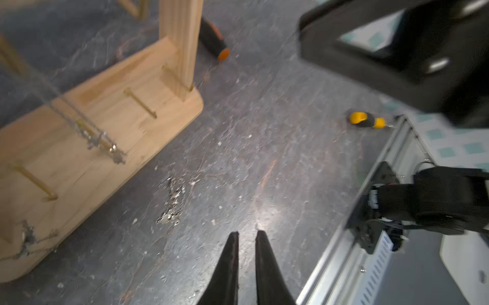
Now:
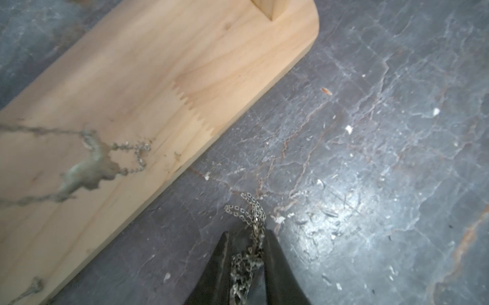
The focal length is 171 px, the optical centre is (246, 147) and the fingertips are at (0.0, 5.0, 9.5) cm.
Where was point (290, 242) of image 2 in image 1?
[198, 192]
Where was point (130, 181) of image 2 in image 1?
[119, 169]
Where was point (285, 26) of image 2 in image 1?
[189, 104]
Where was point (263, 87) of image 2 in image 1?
[181, 128]
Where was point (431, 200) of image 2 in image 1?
[251, 168]
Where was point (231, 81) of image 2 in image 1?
[167, 125]
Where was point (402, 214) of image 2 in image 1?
[242, 174]
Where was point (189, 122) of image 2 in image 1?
[148, 142]
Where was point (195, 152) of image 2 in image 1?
[151, 155]
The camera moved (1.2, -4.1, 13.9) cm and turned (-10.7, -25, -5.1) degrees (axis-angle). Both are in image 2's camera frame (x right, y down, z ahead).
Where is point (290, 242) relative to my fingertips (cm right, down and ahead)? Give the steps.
Same point in image 1: (198, 192)
Lens distortion: small
Without the rotation = (198, 192) rotated by (10.7, 25, 5.1) degrees = (272, 157)
Shift in y = 157 - 242 = -85 px
Pixels from centre = 157 - 147 = 10 px
Depth = (focal length * move down - pixels from centre * move ahead) / shift = (171 * (-4.1) - 10 * 13.9) / (-85) = (-701.1 - 139) / (-85) = -840.1 / (-85) = 9.9 cm
Right of the camera ~ 2.5 cm
Down from the camera ~ 5.1 cm
From the fingertips = (right, down, depth) - fingertips = (2.5, 5.1, 9.9) - (0.0, 5.0, 9.5) = (2.5, 0.1, 0.4) cm
Between the fingers? maybe
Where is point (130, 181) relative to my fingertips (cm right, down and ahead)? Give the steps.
Same point in image 1: (119, 169)
Lens distortion: small
Without the rotation = (119, 169) rotated by (10.7, 25, 5.1) degrees = (211, 129)
Shift in x = 211 - 130 = 81 px
Pixels from centre = 211 - 246 = -35 px
Depth = (focal length * move right - pixels from centre * move ahead) / shift = (171 * 1.2 - (-35) * 13.9) / 81 = (205.2 - (-486.5)) / 81 = 691.7 / 81 = 8.5 cm
Right of the camera = (x - centre x) * depth / focal length = (130 - 246) * 8.5 / 171 = -5.8 cm
Down from the camera = (y - centre y) * depth / focal length = (181 - 147) * 8.5 / 171 = 1.7 cm
From the fingertips = (right, down, depth) - fingertips = (-5.8, 1.7, 8.5) - (0.0, 5.0, 9.5) = (-5.8, -3.3, -1.0) cm
Between the fingers? no
